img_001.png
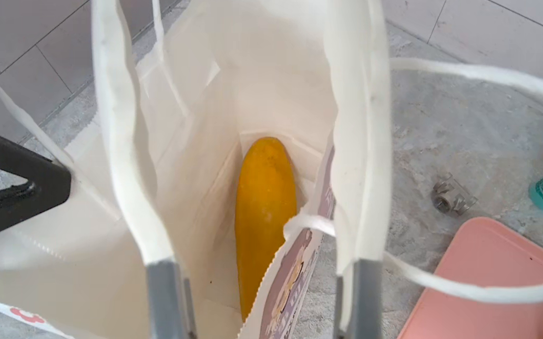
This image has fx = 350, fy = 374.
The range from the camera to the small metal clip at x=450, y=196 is 16.7 inches.
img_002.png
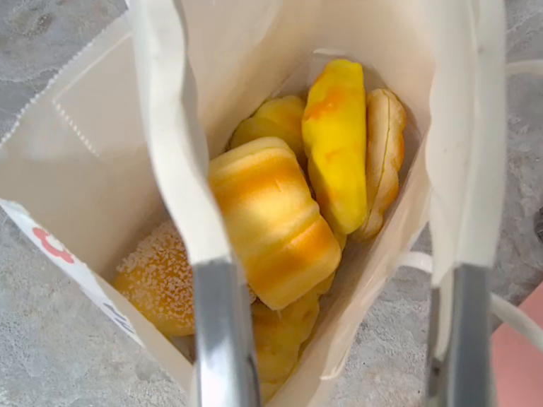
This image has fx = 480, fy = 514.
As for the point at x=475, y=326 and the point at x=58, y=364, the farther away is the point at x=58, y=364.
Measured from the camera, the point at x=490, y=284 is 2.8 inches away.
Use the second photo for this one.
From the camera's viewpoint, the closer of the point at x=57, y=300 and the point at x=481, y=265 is the point at x=481, y=265.
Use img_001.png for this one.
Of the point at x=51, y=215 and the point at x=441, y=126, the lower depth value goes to the point at x=51, y=215.
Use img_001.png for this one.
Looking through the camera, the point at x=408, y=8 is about 23.3 inches away.
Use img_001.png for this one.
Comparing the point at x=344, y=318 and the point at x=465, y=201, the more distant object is the point at x=465, y=201.
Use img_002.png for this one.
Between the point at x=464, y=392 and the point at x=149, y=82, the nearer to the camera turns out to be the point at x=464, y=392.
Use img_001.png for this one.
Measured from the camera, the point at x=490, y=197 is 17.6 inches away.
